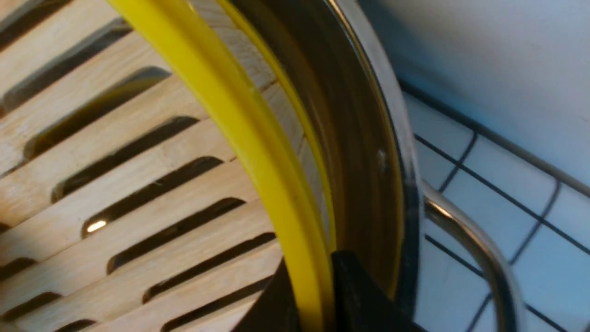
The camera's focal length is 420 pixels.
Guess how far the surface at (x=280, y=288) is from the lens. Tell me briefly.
Relative to the camera, the surface at (x=280, y=288) sits at a depth of 8.9 cm.
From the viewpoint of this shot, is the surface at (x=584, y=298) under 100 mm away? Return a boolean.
false
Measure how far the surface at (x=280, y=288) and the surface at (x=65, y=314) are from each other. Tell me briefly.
Between the surface at (x=280, y=288) and the surface at (x=65, y=314), the distance is 9.6 cm.
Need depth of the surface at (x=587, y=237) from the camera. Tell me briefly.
From where the picture was taken, the surface at (x=587, y=237) is about 22.7 cm away.
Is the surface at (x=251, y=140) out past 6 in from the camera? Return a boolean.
false
